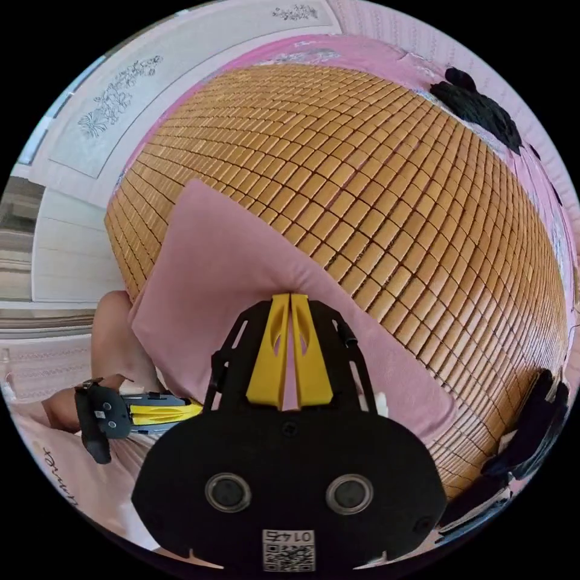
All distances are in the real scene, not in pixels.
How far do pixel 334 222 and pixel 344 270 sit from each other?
5.8 cm

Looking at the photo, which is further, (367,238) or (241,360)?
(367,238)

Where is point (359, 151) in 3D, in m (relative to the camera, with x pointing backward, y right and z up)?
(-0.167, 0.098, 0.192)

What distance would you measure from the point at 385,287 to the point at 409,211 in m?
0.10

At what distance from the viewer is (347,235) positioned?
17.9 cm

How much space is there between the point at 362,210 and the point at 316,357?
17.8cm

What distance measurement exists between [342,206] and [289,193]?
0.224ft

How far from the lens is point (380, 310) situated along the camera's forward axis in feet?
0.57

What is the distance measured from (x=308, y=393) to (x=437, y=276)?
0.680 feet

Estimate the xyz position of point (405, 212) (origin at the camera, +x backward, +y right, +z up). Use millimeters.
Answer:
(-162, 144, 99)

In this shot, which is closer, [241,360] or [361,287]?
[241,360]

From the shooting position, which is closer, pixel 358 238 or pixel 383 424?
pixel 383 424

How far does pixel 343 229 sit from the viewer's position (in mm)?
180

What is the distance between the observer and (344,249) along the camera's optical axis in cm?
18.1

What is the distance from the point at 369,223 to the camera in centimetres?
17.3

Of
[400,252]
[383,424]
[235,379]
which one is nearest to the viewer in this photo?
[383,424]

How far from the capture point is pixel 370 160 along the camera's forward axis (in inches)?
6.51

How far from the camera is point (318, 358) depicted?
7.4 centimetres

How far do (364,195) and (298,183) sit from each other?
8.2 centimetres

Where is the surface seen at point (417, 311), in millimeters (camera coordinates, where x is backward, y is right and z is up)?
(-164, 153, -19)

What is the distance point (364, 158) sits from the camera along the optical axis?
16.7cm

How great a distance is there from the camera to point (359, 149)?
16.7cm

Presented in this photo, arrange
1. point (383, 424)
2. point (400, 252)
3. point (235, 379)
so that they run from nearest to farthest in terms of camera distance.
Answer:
point (383, 424), point (235, 379), point (400, 252)
